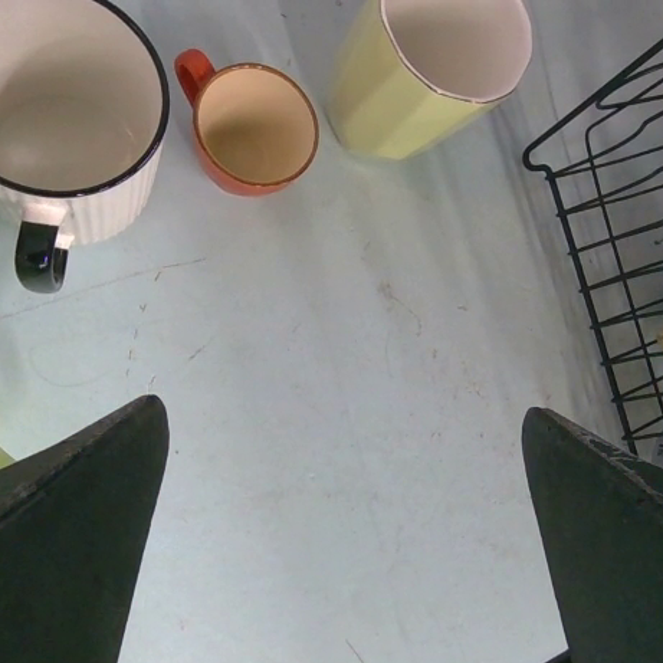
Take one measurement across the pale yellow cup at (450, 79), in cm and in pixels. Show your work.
Actual span ≈ 9.6 cm
Opposite edges: (337, 79), (518, 79)
Span in the image = 518 - 337 = 181 px
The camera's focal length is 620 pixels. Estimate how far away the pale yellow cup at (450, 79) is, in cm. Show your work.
Distance = focal length · actual span / span in the image = 620 · 9.6 / 181 = 32.9 cm
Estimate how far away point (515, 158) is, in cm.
43.5
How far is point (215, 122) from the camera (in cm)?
33.3
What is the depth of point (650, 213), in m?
0.477
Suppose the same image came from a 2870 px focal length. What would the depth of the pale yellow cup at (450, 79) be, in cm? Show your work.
Distance = focal length · actual span / span in the image = 2870 · 9.6 / 181 = 152.2 cm
